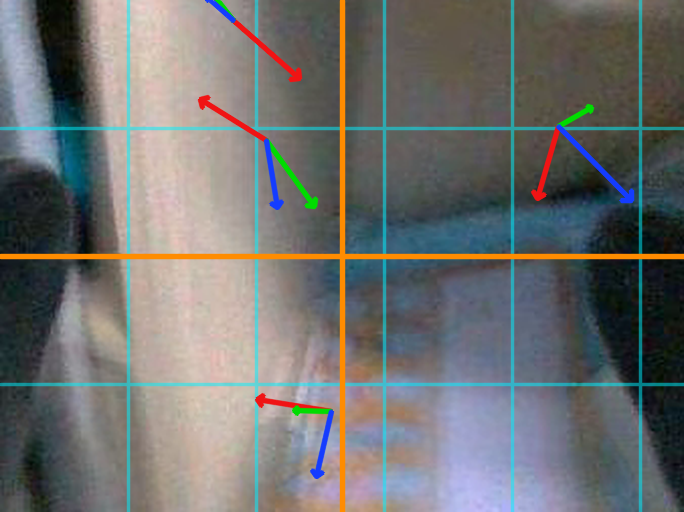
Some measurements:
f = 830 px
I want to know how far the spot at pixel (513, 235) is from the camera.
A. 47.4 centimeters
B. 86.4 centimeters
B
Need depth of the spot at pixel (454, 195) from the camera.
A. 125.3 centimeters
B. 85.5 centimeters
B
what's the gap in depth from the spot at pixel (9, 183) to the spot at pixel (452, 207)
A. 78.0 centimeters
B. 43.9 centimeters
A
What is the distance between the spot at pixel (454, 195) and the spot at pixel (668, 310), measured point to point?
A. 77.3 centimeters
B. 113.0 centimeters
A
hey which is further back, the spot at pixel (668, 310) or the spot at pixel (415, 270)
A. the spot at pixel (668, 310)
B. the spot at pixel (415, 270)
B
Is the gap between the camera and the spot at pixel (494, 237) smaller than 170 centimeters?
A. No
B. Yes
B
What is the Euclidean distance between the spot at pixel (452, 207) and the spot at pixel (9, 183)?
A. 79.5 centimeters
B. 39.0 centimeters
A
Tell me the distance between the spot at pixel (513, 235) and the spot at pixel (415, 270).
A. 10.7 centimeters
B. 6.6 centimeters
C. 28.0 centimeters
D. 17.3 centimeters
A
